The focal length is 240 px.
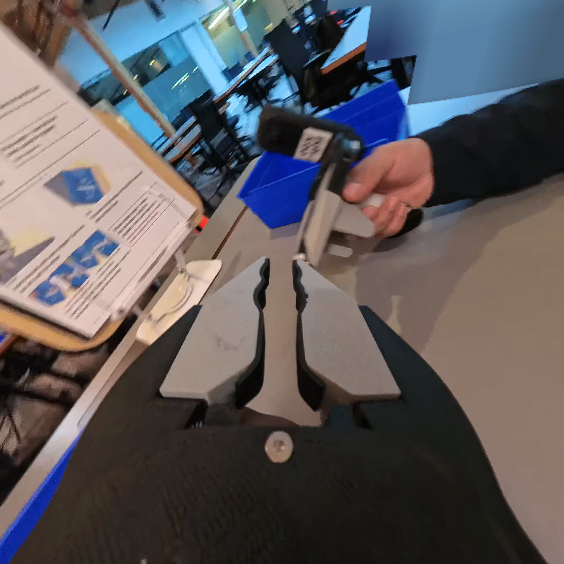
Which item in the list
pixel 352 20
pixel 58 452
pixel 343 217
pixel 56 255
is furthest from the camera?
pixel 352 20

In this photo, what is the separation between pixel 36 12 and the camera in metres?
3.793

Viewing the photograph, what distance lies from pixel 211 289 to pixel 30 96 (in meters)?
0.378

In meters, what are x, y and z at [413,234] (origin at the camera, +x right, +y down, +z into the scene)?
(0.180, -0.066, 0.325)

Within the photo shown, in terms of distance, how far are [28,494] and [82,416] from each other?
124 mm

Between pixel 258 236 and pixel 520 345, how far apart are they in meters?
0.452

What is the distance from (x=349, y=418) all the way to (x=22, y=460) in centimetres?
293.8

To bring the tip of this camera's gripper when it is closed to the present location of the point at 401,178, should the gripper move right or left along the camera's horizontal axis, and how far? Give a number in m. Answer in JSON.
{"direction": "right", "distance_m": 0.125}

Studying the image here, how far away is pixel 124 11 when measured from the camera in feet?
15.828

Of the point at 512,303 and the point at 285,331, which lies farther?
the point at 285,331

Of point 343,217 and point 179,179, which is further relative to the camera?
point 179,179

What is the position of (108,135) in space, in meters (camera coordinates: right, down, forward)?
(-0.281, -0.237, 0.384)

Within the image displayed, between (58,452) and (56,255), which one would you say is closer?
(56,255)

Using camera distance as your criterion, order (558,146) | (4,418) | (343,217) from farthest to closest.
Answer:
(4,418), (558,146), (343,217)

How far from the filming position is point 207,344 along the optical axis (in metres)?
0.078

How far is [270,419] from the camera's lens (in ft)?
0.886

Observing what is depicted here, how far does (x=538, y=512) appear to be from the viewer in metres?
0.148

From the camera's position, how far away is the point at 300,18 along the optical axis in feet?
11.115

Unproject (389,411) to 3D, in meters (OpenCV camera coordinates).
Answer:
(0.027, 0.033, 0.060)

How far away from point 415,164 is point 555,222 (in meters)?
0.153

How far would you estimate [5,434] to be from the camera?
213.7cm

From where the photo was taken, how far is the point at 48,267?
0.324 m

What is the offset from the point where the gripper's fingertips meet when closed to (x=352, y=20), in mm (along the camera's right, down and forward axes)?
(631, -2342, 1976)

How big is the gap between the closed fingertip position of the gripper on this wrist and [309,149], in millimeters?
185

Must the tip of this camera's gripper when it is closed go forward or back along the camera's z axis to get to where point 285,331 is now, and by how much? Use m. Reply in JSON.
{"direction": "forward", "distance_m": 0.184}

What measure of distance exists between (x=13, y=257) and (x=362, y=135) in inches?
24.09

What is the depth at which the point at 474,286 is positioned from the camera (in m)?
0.245
